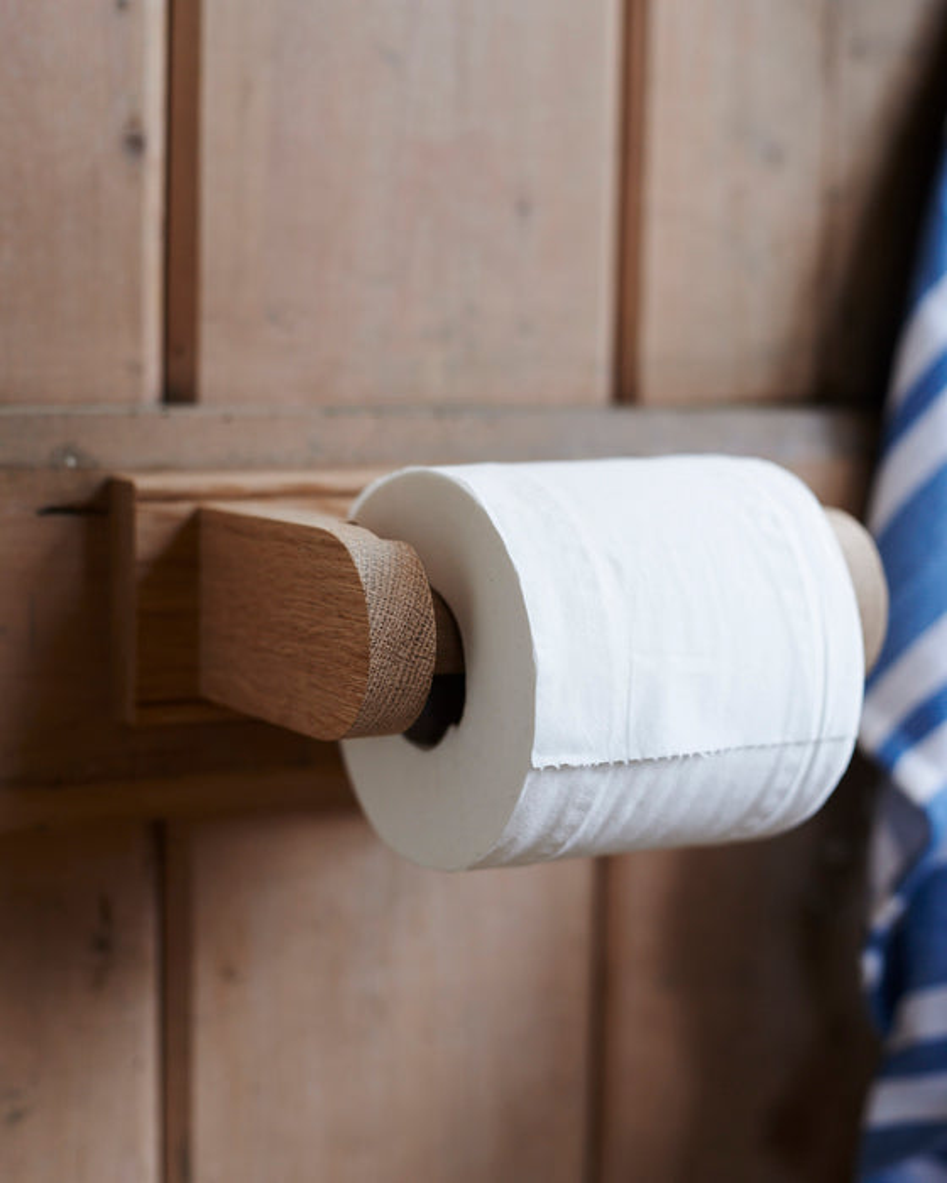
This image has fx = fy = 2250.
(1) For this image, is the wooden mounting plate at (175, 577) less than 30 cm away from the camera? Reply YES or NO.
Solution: NO.
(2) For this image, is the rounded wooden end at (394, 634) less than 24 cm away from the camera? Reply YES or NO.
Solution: NO.
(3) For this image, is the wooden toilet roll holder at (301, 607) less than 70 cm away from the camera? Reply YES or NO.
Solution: YES.
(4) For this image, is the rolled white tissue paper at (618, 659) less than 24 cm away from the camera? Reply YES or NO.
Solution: NO.
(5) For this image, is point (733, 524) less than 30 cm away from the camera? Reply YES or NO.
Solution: NO.
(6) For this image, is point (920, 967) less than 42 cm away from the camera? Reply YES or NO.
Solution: NO.
